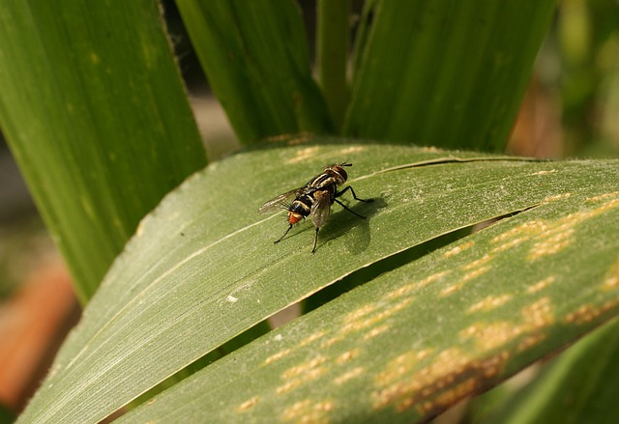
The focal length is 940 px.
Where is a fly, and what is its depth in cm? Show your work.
Pixel: (313, 199)
Edge pixels: (260, 212), (347, 178)
Size in pixels = sqrt((347 - 260)^2 + (212 - 178)^2) = 93 px
True size: about 1.1 cm
Distance from the camera = focal length * true size / size in pixels = 940 * 1.1 / 93 = 11.1 cm
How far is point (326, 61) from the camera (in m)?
0.124
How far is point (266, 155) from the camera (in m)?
0.113
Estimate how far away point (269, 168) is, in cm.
11.1
